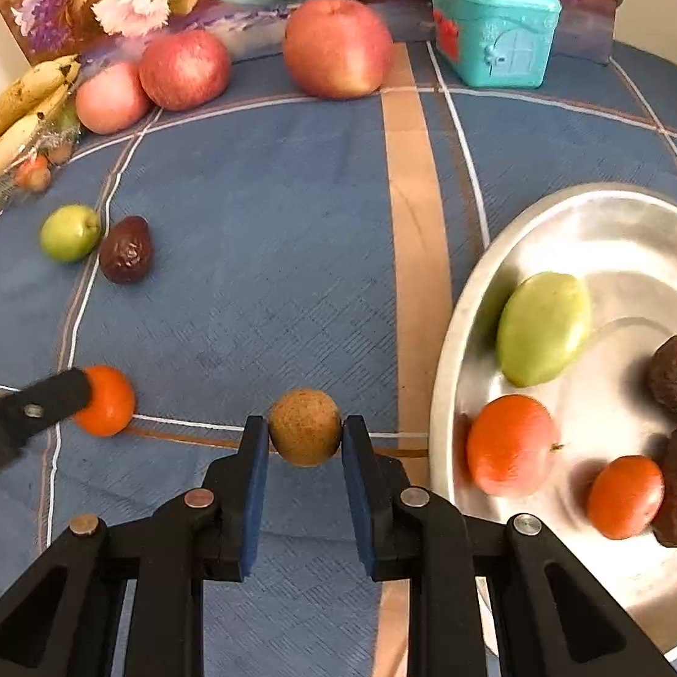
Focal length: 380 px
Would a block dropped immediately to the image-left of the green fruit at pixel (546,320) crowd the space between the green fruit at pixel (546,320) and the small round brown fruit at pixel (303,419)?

yes

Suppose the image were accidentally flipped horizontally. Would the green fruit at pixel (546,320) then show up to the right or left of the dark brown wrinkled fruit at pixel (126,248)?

left

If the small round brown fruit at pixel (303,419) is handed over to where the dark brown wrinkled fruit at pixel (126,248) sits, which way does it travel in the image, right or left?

left

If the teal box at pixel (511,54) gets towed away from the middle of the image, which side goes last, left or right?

left

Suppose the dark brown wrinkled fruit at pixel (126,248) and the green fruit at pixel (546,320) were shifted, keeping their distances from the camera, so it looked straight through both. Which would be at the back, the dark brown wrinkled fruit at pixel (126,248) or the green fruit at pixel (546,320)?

the dark brown wrinkled fruit

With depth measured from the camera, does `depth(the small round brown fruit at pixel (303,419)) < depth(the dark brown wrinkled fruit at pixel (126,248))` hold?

yes

